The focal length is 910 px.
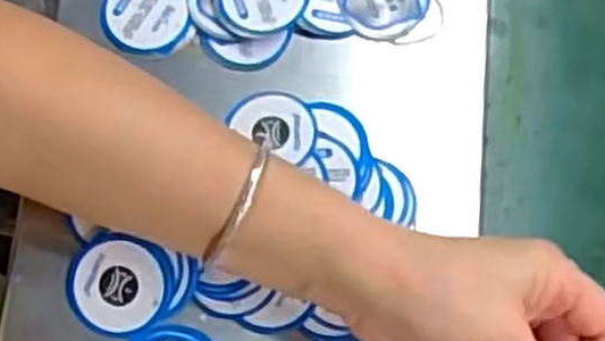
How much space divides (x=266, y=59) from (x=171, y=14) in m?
0.057

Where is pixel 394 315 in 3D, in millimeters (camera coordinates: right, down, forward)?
(37, 59, 374)

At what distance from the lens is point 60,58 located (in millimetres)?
382

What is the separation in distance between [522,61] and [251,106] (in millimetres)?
164

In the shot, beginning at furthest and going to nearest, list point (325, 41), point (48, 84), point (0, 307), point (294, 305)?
point (0, 307) > point (325, 41) > point (294, 305) > point (48, 84)

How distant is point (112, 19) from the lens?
478mm

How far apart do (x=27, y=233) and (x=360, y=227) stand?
0.218 meters

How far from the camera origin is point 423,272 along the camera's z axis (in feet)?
1.223

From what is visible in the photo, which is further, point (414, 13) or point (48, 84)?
point (414, 13)

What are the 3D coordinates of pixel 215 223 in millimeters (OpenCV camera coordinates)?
(-37, 22, 384)

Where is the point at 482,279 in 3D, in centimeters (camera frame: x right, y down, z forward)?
(7.3, 4.4, 37.5)

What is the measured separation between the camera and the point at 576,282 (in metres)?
0.387

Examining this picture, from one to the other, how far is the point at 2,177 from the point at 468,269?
0.683 ft

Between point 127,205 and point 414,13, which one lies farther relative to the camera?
point 414,13

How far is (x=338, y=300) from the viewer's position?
0.388 m

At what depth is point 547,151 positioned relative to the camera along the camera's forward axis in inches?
20.28

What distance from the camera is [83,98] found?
1.218ft

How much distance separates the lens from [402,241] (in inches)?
15.03

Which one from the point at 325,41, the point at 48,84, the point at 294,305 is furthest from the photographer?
the point at 325,41

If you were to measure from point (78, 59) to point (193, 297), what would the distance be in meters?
0.131

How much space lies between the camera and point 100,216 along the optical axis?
1.334 feet

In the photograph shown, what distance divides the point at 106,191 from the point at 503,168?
0.233 m

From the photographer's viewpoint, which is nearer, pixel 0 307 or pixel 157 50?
pixel 157 50
